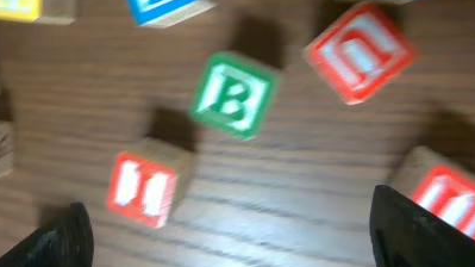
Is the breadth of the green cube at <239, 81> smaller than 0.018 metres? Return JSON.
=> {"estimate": false}
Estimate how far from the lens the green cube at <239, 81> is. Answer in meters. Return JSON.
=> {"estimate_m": 0.164}
